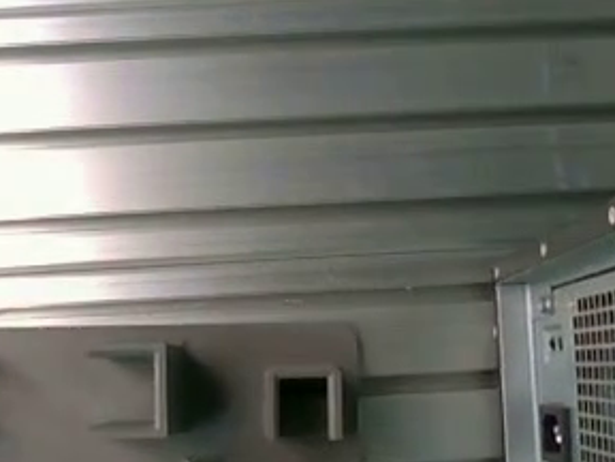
Point <312, 18> and point <605, 373>: which is further from the camera?
Answer: Point <312, 18>.
What's the distance between point <505, 221> and point <479, 5>? I need it in centimeters.
Answer: 10.0 centimeters.
What's the straight distance from point <605, 373> over to point <466, 146>? I need it in centimeters.
Answer: 14.4 centimeters.
From the camera, how far is point <54, 368>? I need it in centimeters.
Answer: 36.8 centimeters.
